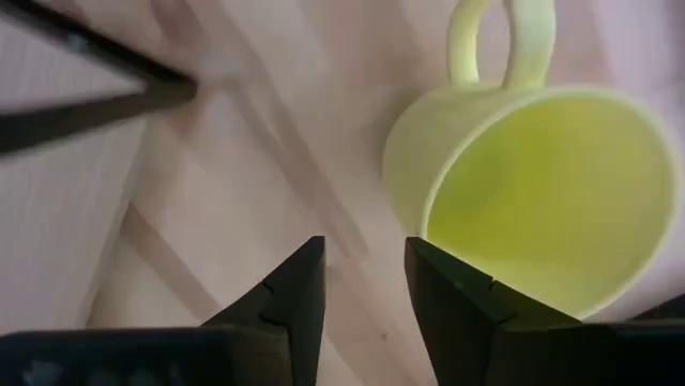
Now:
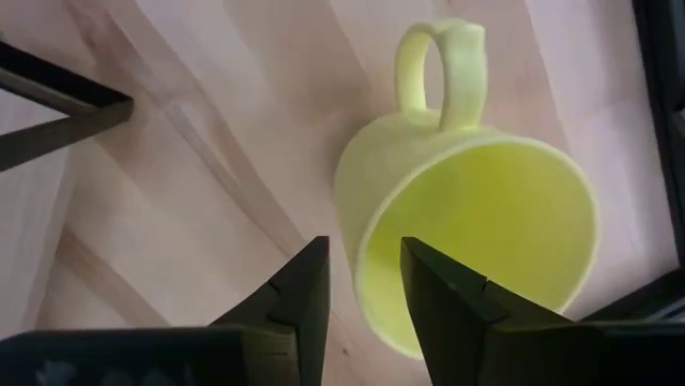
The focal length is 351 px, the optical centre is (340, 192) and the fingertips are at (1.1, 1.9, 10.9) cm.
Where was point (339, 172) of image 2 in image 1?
[391, 148]
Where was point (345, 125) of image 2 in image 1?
[394, 103]
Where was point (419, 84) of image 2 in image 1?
[471, 53]
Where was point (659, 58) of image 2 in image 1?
out of view
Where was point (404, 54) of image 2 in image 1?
[458, 18]
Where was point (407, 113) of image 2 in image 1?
[459, 84]
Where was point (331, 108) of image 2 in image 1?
[382, 84]
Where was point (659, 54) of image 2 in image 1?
out of view
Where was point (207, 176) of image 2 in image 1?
[264, 157]
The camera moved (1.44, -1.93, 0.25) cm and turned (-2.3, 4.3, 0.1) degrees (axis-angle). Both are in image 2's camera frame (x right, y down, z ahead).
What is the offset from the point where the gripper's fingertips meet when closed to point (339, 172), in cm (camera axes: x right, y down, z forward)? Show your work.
In image 1: (391, 148)
Lens distortion: small
With the camera's turn undone = (391, 148) rotated by (2.3, -4.3, -0.1) degrees = (364, 134)
Shift in y = 134 − 172 = -38 px
Pixels from centre = 134 − 192 = -58 px
Depth = (focal length × move down − pixels from centre × move ahead) ÷ shift = (351 × (-1.93) − (-58) × 0.25) ÷ (-38) = (-677.43 − (-14.5)) ÷ (-38) = -662.93 ÷ (-38) = 17.4 cm
Right of the camera = (x − centre x) × depth ÷ focal length = (339 − 340) × 17.4 ÷ 351 = 0.0 cm
Down from the camera = (y − centre y) × depth ÷ focal length = (172 − 192) × 17.4 ÷ 351 = -1.0 cm
Offset = (right, down, depth) − fingertips = (0.0, -1.0, 17.4) − (1.1, 1.9, 10.9) = (-1.1, -2.9, 6.5) cm
Would closing now pinch that exact spot? no
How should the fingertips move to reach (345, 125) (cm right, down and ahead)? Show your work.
In image 1: (394, 103)
Lens distortion: small
With the camera's turn undone = (394, 103) rotated by (2.3, -4.3, -0.1) degrees = (368, 89)
Shift in y = 89 − 125 = -36 px
Pixels from centre = 89 − 192 = -103 px
Depth = (focal length × move down − pixels from centre × move ahead) ÷ shift = (351 × (-1.93) − (-103) × 0.25) ÷ (-36) = (-677.43 − (-25.75)) ÷ (-36) = -651.68 ÷ (-36) = 18.1 cm
Right of the camera = (x − centre x) × depth ÷ focal length = (345 − 340) × 18.1 ÷ 351 = 0.3 cm
Down from the camera = (y − centre y) × depth ÷ focal length = (125 − 192) × 18.1 ÷ 351 = -3.5 cm
Offset = (right, down, depth) − fingertips = (0.3, -3.5, 18.1) − (1.1, 1.9, 10.9) = (-0.8, -5.4, 7.2) cm
Would closing now pinch that exact spot? no
